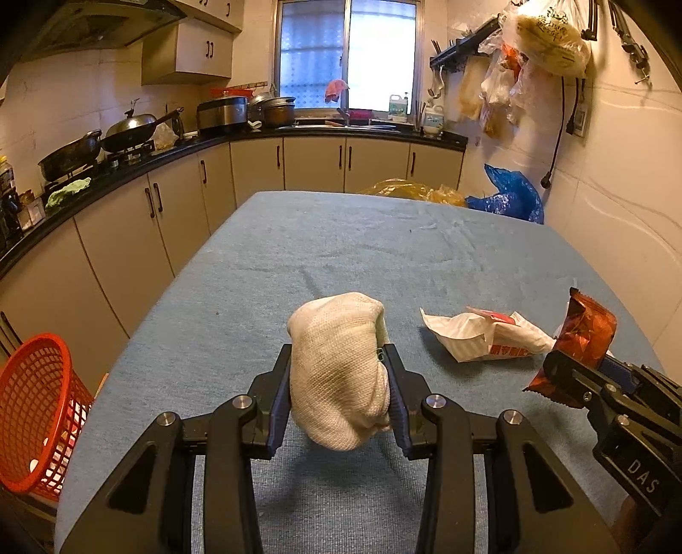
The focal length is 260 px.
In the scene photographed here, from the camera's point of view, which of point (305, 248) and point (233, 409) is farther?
point (305, 248)

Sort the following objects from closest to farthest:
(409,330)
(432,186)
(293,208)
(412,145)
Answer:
(409,330)
(293,208)
(412,145)
(432,186)

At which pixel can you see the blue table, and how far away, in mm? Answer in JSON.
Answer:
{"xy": [384, 256], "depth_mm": 317}

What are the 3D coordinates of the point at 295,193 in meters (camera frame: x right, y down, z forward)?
(-0.087, -0.177, 0.495)

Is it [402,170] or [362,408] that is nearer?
[362,408]

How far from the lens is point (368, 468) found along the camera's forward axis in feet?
0.41

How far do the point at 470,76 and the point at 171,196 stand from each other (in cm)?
159.1

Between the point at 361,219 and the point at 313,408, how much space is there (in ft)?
1.15

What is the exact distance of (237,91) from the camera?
4.339 feet

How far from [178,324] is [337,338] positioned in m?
0.19

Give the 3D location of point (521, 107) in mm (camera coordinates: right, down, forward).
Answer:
(557, -537, 517)

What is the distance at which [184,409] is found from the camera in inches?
5.62

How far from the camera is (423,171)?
1390 millimetres

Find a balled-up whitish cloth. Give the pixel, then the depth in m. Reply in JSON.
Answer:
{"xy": [337, 371], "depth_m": 0.083}

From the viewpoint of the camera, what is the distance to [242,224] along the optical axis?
0.37m

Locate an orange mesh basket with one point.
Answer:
(36, 409)

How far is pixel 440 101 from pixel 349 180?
958mm

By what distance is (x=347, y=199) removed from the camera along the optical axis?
476 millimetres

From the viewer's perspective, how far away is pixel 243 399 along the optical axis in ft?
0.25

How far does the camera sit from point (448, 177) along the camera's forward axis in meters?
1.39
